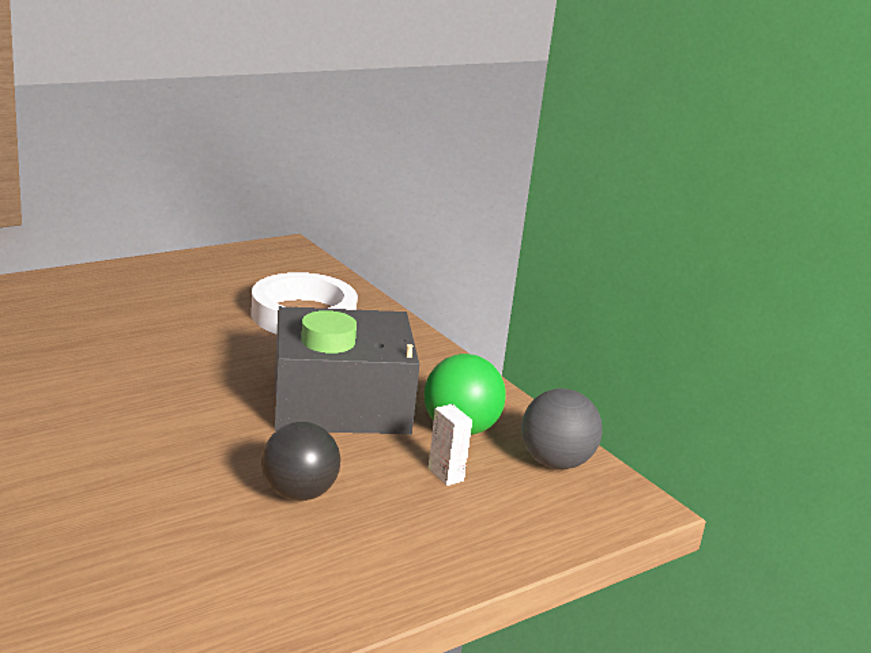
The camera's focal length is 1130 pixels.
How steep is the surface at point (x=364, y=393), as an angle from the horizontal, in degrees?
90 deg.
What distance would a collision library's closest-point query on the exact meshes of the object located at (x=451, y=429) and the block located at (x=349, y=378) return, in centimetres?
5 centimetres.
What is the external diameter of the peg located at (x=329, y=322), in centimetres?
4 centimetres.
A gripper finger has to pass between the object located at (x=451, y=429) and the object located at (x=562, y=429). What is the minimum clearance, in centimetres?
5 centimetres.
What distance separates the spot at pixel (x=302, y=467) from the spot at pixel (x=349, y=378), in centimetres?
12 centimetres.
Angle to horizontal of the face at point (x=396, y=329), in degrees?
0 deg.
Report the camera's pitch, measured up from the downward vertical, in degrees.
65 deg.
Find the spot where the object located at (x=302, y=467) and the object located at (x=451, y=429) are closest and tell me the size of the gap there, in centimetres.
8 centimetres.
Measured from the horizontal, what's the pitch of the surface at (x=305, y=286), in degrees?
90 deg.
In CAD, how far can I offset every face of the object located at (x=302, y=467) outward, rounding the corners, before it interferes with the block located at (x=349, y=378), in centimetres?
6 centimetres.
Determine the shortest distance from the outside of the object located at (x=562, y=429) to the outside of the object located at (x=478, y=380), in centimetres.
2 centimetres.
